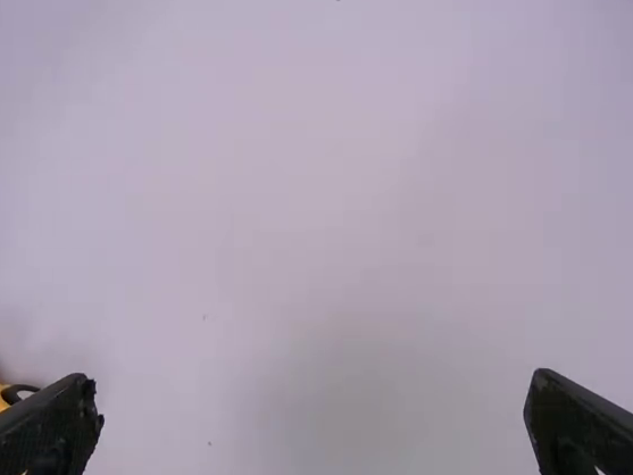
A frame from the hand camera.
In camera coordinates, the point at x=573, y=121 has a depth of 26.7 centimeters.
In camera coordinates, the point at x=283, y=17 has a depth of 28.5 centimeters.
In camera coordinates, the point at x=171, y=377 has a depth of 22.9 centimeters.
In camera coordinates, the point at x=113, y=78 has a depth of 27.4 centimeters.
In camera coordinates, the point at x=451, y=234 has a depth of 24.9 centimeters.
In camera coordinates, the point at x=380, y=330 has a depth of 23.5 centimeters.
